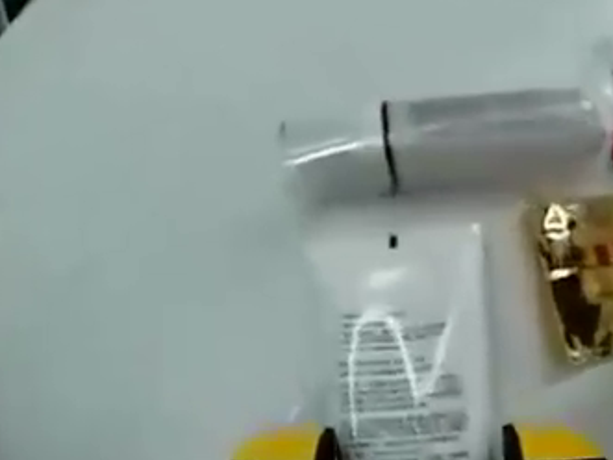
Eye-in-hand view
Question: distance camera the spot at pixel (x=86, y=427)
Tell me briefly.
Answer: It's about 15.9 cm away.

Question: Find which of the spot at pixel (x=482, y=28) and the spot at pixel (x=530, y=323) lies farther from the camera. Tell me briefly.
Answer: The more distant is the spot at pixel (x=482, y=28).

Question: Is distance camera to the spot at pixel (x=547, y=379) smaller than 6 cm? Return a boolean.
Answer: false

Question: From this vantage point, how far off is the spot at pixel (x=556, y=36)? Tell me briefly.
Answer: Approximately 15.9 cm.

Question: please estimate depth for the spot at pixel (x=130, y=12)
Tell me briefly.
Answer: Somewhere near 29.9 cm.

